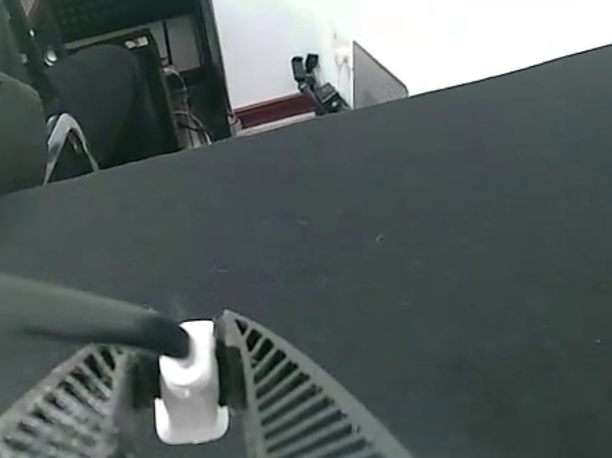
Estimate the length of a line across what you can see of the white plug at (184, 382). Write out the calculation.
Actual size ≈ 1.1 cm
Edge pixels: (159, 382), (219, 382)
Size in the image = 219 - 159 = 60 px
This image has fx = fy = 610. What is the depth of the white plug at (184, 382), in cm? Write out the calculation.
Depth = focal length * actual size / size in the image = 610 * 1.1 / 60 = 11.2 cm
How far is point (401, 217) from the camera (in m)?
0.36
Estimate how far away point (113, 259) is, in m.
0.39
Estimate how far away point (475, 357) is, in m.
0.28
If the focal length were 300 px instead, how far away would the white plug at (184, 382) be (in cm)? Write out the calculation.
Depth = focal length * actual size / size in the image = 300 * 1.1 / 60 = 5.5 cm
